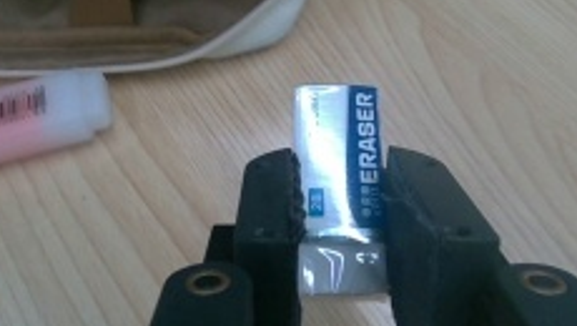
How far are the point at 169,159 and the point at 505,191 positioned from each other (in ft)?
0.343

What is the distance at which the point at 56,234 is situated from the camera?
0.555ft

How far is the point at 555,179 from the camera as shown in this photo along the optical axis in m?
0.161

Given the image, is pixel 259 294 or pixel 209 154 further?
pixel 209 154

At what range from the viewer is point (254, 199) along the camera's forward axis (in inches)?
3.35

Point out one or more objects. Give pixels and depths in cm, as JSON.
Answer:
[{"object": "small eraser", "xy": [339, 146], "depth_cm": 9.4}]

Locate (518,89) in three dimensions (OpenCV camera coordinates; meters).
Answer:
(0.075, -0.024, 0.177)

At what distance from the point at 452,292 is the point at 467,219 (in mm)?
11

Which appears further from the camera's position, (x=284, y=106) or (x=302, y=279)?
(x=284, y=106)

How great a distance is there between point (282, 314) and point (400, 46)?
0.439ft

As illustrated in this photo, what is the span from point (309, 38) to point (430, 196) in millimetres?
122

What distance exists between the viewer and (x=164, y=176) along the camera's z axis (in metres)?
0.174

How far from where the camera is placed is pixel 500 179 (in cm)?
16.3

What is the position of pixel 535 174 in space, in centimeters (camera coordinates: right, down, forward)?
(7.4, 0.3, 16.3)

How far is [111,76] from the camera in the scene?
7.67 inches

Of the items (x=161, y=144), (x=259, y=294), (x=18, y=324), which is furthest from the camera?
(x=161, y=144)

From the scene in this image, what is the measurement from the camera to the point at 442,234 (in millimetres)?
73

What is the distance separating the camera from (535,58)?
0.181m
